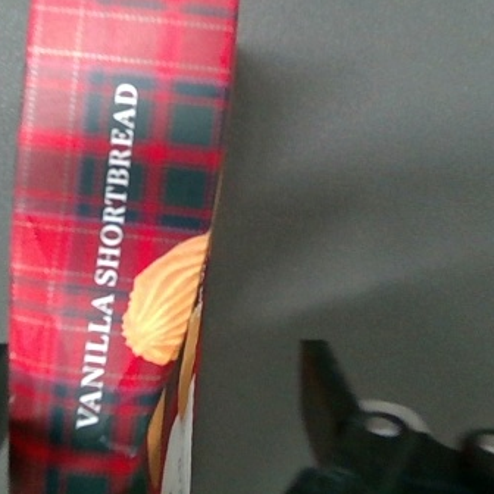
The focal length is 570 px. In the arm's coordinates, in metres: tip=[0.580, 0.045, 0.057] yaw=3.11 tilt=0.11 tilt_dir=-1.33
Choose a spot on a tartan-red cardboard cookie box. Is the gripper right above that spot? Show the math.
Tartan-red cardboard cookie box: pixel (130, 44)
Spot straight below the gripper: (152, 351)
Offset right in the picture ≈ 0.003 m
Offset up in the picture ≈ 0.078 m
Picture right, in the arm's axes = (cos(yaw), sin(yaw)) = (cos(3.11), sin(3.11)) = (-1.000, 0.032)
Picture up, in the arm's axes = (-sin(yaw), cos(yaw)) = (-0.032, -1.000)
Move = offset right × picture right + offset up × picture up = 0.003 × (-1.000, 0.032) + 0.078 × (-0.032, -1.000) = (-0.005, -0.078) m
New position = tip + move = (0.580, 0.045) + (-0.005, -0.078) = (0.575, -0.033) m
Length of the move = √((-0.005)² + (-0.078)²) = 0.078 m
Lined up (within 0.02 m)? 0.078 ≥ 0.02, so no
